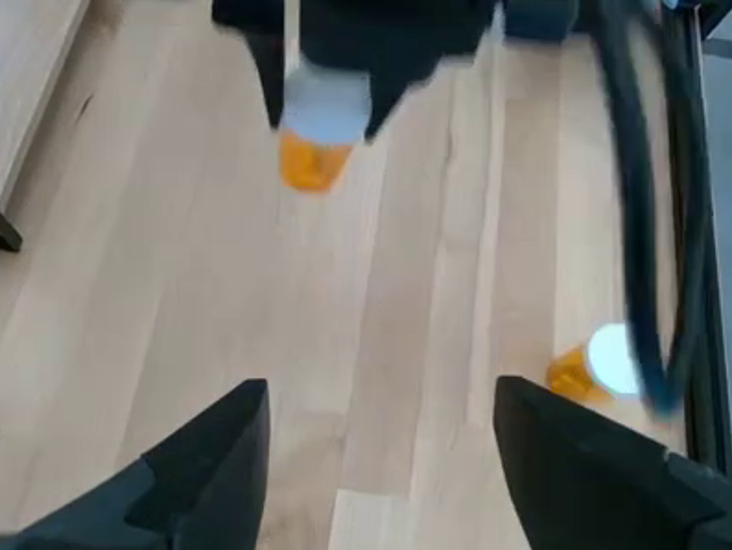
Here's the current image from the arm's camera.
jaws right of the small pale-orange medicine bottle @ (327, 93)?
Yes
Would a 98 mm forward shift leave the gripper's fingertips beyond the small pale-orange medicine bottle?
No
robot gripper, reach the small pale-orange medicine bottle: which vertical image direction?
Up
